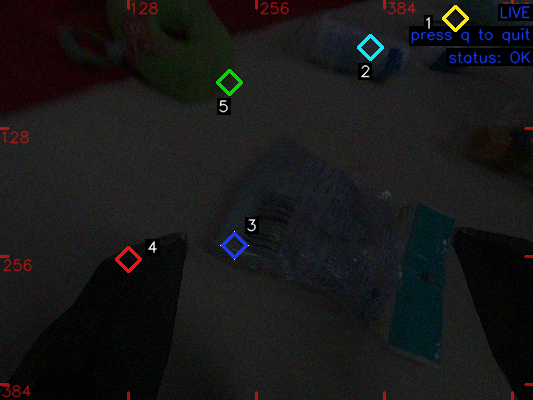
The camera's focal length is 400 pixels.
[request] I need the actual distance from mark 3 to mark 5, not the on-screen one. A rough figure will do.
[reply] 103 mm
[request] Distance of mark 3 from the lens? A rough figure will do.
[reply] 142 mm
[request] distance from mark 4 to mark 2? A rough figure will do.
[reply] 218 mm
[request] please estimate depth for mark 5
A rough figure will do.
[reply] 209 mm
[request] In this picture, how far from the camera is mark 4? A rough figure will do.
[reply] 77 mm
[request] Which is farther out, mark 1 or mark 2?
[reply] Mark 1
